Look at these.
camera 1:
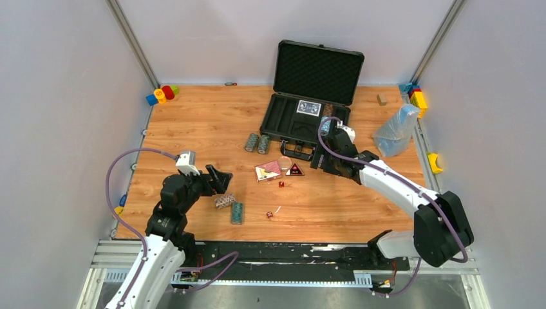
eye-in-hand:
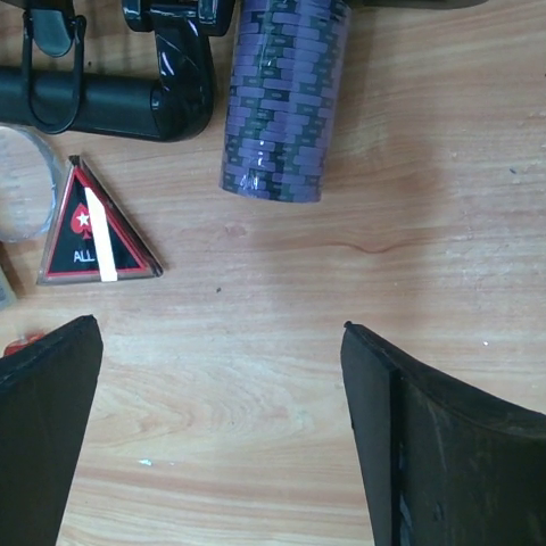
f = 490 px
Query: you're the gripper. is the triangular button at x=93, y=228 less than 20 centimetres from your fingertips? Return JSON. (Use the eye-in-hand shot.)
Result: {"result": true}
